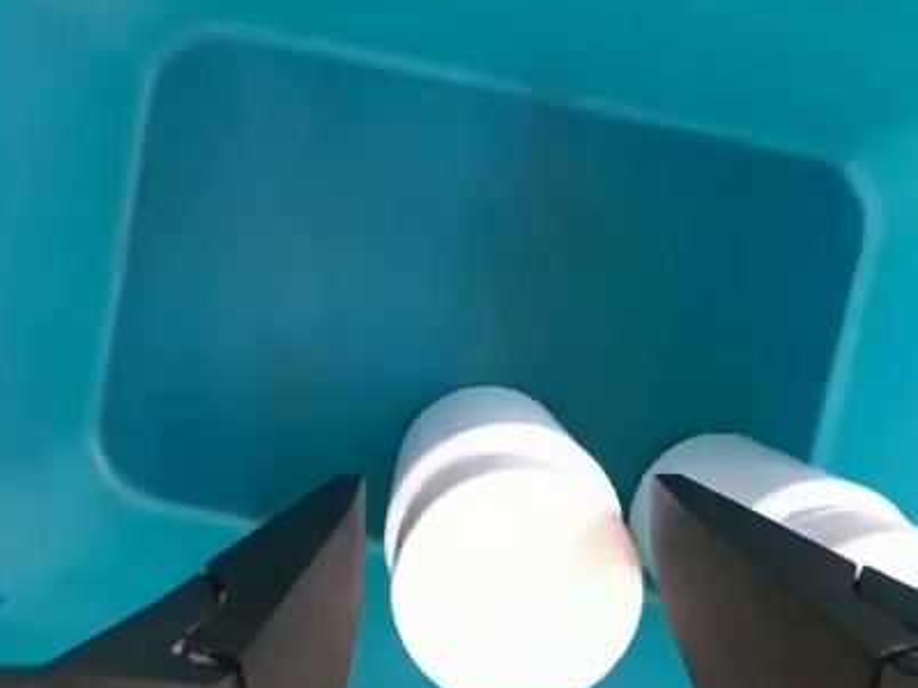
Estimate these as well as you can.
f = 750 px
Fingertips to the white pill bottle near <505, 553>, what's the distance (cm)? Approximately 0.9 cm.
